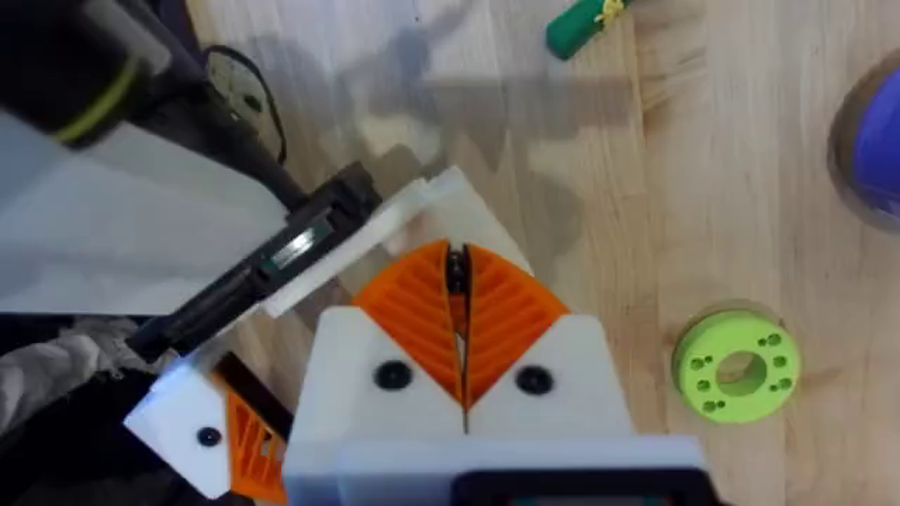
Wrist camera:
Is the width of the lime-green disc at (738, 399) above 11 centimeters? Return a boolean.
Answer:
false
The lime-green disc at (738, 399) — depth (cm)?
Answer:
38.8
